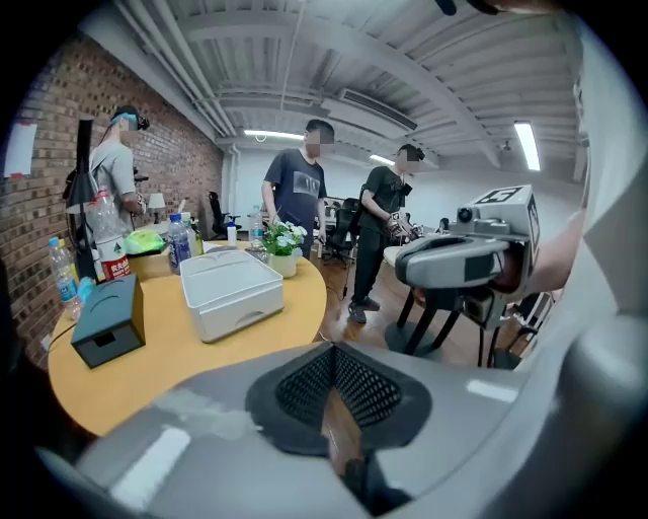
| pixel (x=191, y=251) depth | 0.5 m |
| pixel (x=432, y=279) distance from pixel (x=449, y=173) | 4.5 m |
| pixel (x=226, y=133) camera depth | 2.3 m |
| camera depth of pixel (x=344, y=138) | 3.0 m |
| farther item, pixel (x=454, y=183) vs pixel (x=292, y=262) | pixel (x=454, y=183) |
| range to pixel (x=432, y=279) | 0.1 m |
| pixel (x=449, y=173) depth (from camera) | 2.8 m |
